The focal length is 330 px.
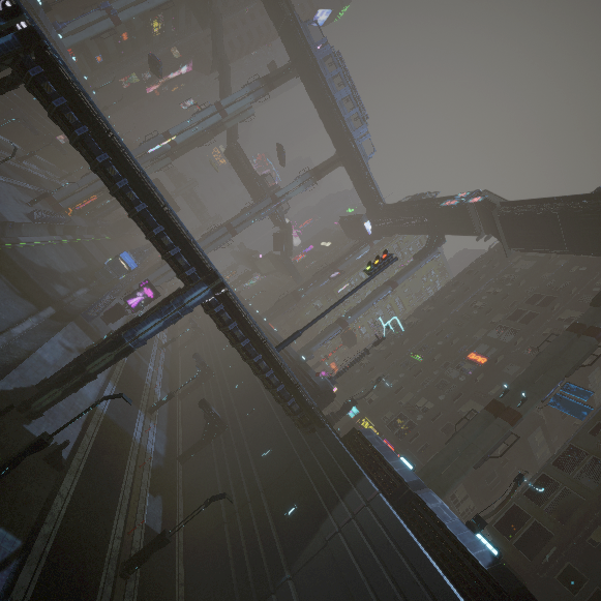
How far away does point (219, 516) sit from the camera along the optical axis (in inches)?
864

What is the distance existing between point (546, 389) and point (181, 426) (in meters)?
32.6

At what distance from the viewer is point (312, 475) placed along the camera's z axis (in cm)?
2055

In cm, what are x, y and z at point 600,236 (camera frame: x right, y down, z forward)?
(2426, -519, 2583)

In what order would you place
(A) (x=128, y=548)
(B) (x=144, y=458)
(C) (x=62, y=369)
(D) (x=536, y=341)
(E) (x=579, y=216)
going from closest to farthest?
(A) (x=128, y=548) < (C) (x=62, y=369) < (B) (x=144, y=458) < (E) (x=579, y=216) < (D) (x=536, y=341)

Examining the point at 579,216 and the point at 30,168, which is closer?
the point at 579,216

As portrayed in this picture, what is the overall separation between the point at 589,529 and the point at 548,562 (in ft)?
11.0

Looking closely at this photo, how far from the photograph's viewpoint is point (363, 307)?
1742 inches

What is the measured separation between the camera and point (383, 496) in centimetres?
1746

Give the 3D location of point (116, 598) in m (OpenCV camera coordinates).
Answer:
(-8.09, 13.14, 14.94)

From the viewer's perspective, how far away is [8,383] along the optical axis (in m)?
18.0

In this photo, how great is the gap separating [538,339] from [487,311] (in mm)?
7115

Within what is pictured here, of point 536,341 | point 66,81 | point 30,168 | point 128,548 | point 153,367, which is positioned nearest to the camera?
point 66,81

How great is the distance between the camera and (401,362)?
39764mm

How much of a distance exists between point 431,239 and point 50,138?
206 feet

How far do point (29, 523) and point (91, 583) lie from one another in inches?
145

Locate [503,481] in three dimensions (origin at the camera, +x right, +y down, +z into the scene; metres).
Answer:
(18.70, 16.66, 29.82)

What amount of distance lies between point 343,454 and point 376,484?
9.27 feet

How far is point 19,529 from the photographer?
13335mm

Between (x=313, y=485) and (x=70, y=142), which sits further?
(x=313, y=485)

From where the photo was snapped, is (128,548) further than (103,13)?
No

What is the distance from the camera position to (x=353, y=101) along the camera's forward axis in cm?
5135

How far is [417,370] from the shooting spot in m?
37.6
